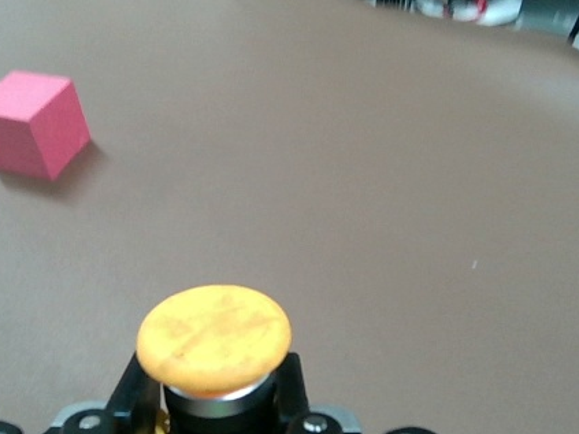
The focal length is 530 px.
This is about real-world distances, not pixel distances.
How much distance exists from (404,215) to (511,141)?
124 millimetres

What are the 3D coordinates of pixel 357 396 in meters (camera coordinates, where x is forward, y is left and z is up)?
(0.285, -0.035, -0.094)

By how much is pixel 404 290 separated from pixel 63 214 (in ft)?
0.808

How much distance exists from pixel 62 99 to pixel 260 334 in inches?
13.23

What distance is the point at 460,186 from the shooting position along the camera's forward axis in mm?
397

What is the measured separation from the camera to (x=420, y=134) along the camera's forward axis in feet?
1.445

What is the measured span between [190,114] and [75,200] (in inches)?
5.24

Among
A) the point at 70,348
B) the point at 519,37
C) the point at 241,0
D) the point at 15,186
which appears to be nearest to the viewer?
the point at 70,348

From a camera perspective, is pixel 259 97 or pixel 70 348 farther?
pixel 259 97

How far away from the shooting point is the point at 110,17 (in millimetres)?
616

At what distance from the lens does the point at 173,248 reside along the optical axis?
35.7 centimetres

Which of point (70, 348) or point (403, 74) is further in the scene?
point (403, 74)

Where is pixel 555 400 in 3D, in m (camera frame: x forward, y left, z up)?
(0.283, -0.135, -0.094)

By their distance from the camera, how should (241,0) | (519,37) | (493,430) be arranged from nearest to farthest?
(493,430)
(519,37)
(241,0)

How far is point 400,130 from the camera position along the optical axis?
445 millimetres

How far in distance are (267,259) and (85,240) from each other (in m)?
0.129

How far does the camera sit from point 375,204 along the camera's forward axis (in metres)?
0.384

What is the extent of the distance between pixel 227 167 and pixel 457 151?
0.594ft

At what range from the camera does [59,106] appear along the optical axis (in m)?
0.395

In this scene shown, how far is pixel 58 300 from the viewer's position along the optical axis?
327 mm

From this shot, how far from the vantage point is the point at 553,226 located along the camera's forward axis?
0.368 metres

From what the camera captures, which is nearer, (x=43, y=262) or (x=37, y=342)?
(x=37, y=342)

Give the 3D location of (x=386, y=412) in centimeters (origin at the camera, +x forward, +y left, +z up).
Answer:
(27.8, -4.9, -10.0)
